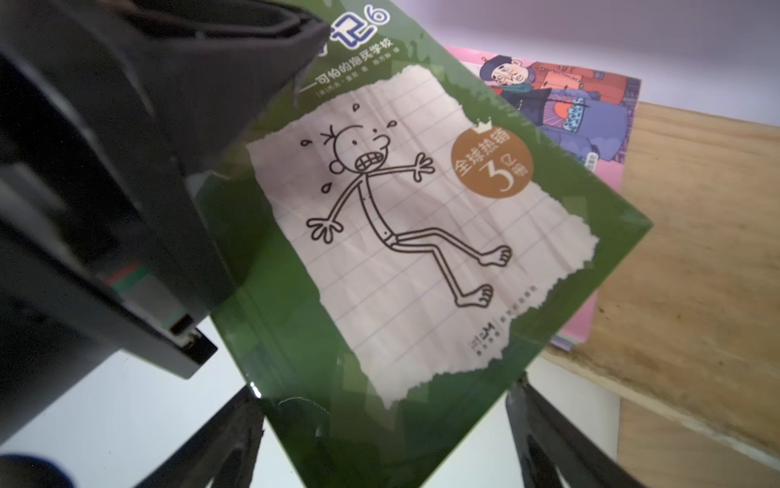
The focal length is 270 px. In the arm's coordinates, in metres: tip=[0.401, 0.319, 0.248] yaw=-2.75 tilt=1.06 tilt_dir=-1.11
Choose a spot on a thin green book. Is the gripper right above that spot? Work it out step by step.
Thin green book: at (418, 236)
Where the gripper would land: (384, 394)
Gap right in the image ≈ 0.015 m
Gap up in the image ≈ 0.050 m
Image right, in the arm's axes = (cos(yaw), sin(yaw)) = (cos(-2.75), sin(-2.75)) = (-0.924, -0.382)
Image up, in the arm's axes = (-sin(yaw), cos(yaw)) = (0.382, -0.924)
Move = gap right × image right + gap up × image up = 0.015 × (-0.924, -0.382) + 0.050 × (0.382, -0.924) = (0.005, -0.052) m
Target = tip + move = (0.401, 0.319) + (0.005, -0.052) = (0.406, 0.267) m
Distance to move = √(0.005² + (-0.052)²) = 0.052 m
Lined up (within 0.02 m)? 0.052 ≥ 0.02, so no
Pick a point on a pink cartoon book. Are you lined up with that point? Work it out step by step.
Pink cartoon book: at (578, 104)
Where the gripper would land: (384, 394)
Gap right in the image ≈ 0.115 m
Gap up in the image ≈ 0.143 m
Image right, in the arm's axes = (cos(yaw), sin(yaw)) = (cos(-2.75), sin(-2.75)) = (-0.924, -0.382)
Image up, in the arm's axes = (-sin(yaw), cos(yaw)) = (0.382, -0.924)
Move = gap right × image right + gap up × image up = 0.115 × (-0.924, -0.382) + 0.143 × (0.382, -0.924) = (-0.052, -0.176) m
Target = tip + move = (0.401, 0.319) + (-0.052, -0.176) = (0.349, 0.143) m
Distance to move = √((-0.052)² + (-0.176)²) = 0.184 m
Lined up (within 0.02 m)? 0.184 ≥ 0.02, so no
